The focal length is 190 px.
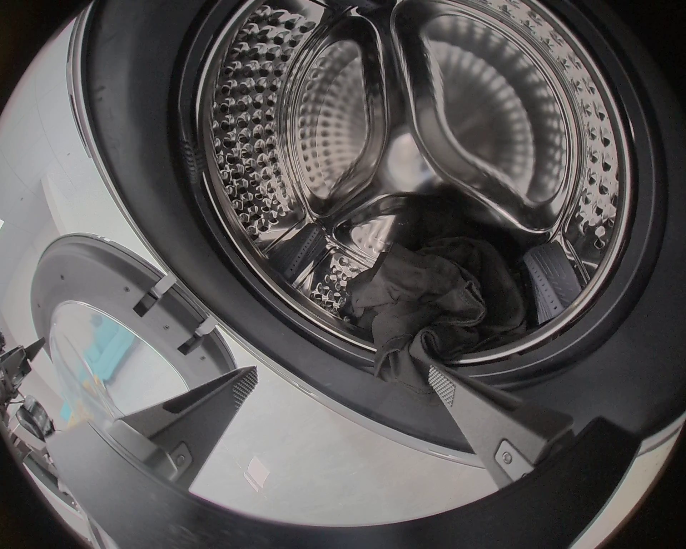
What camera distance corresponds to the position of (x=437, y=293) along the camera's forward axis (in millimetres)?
194

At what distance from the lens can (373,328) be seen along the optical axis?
21.3cm

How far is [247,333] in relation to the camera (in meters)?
0.20

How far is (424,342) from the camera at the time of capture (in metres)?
0.14

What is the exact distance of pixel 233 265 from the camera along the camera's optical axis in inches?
7.53

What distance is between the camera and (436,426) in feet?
0.37

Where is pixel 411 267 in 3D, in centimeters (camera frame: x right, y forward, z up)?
(8.6, 22.7, 0.9)

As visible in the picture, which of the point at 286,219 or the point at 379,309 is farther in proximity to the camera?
the point at 286,219

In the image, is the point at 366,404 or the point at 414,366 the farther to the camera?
the point at 366,404

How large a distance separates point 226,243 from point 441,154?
0.28 meters

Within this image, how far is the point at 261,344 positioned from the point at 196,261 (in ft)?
0.38

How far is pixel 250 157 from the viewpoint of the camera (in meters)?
0.27

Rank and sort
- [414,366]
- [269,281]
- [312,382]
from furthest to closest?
[269,281] > [312,382] > [414,366]

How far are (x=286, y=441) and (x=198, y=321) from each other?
0.48 metres

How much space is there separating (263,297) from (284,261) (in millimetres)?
127

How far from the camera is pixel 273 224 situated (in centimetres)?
35.4

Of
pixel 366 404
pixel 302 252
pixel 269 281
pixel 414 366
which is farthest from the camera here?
pixel 302 252

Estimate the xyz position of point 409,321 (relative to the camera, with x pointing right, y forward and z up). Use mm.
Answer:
(72, 193, -51)

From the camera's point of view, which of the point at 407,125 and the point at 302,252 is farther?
the point at 302,252

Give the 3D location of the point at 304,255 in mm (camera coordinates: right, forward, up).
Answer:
(-72, 349, 35)

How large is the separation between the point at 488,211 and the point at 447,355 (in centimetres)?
21.9

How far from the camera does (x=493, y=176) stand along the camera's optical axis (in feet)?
0.63

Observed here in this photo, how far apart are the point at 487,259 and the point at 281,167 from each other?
0.40 metres
